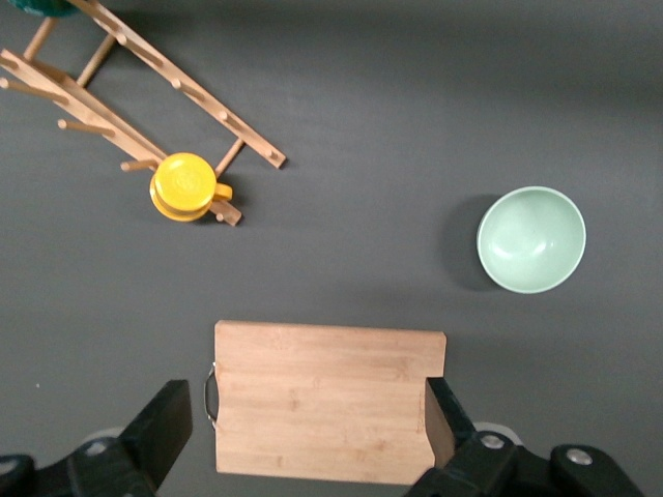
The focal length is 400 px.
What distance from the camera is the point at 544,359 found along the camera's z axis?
1.895 feet

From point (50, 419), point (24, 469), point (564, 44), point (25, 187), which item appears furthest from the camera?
point (50, 419)

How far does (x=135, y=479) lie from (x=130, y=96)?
579 mm

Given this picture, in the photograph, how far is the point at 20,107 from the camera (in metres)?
0.55

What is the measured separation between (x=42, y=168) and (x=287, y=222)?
1.166 feet

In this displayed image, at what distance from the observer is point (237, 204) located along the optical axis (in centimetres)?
56.1

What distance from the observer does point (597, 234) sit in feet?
1.80

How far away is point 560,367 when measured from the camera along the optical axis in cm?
57.8

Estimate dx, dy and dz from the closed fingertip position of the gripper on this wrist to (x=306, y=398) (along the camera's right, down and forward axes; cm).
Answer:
(-3.1, 15.0, 42.0)

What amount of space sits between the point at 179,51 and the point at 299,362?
1.505 feet

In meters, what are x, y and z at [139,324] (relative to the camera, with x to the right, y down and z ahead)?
(-0.289, 0.106, 0.591)

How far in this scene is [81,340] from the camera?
0.60 m

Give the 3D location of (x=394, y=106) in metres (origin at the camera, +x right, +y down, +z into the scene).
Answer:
(0.079, -0.196, 0.535)

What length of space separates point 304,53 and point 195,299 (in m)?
0.37

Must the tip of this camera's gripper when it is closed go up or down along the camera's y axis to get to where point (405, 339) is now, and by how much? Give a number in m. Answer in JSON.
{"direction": "down", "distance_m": 0.059}

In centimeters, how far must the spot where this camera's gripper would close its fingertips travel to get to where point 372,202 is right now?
41.6

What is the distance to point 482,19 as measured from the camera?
1.690ft

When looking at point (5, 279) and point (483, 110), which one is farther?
point (5, 279)

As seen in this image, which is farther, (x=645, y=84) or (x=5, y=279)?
(x=5, y=279)

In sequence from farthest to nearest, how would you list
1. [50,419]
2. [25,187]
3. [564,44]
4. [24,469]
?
1. [50,419]
2. [25,187]
3. [564,44]
4. [24,469]

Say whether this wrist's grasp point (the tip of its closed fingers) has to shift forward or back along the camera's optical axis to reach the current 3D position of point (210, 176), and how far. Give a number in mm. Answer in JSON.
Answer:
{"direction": "forward", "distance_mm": 299}

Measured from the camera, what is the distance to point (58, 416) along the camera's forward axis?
617 millimetres

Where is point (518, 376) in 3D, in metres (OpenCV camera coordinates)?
(0.268, 0.181, 0.583)

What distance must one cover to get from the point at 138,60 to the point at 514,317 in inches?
24.81

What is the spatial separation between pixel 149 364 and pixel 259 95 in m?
0.42

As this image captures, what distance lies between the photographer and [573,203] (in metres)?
0.49

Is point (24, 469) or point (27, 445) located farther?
point (27, 445)
